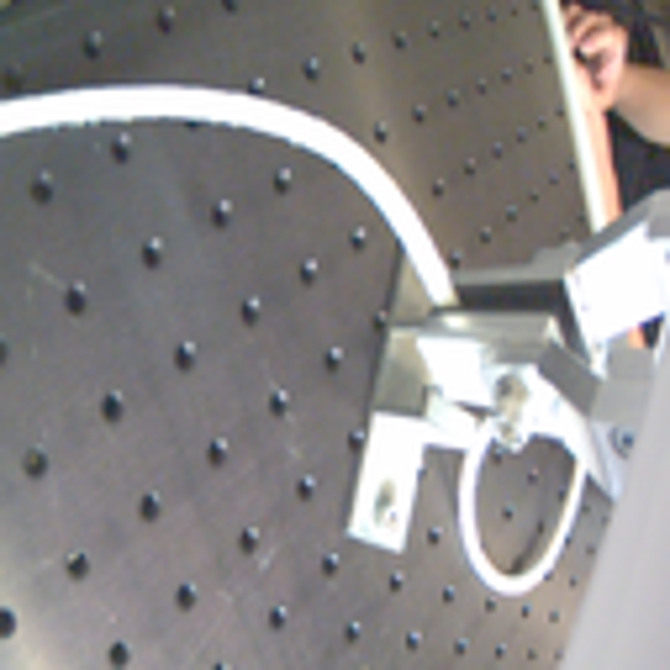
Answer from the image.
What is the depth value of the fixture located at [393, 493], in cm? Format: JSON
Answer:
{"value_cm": 20.7}
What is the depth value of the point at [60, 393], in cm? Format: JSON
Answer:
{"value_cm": 13.7}
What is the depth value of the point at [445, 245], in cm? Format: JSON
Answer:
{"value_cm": 23.1}
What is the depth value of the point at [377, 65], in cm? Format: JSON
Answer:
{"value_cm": 20.9}
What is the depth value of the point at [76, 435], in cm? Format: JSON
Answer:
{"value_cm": 14.0}
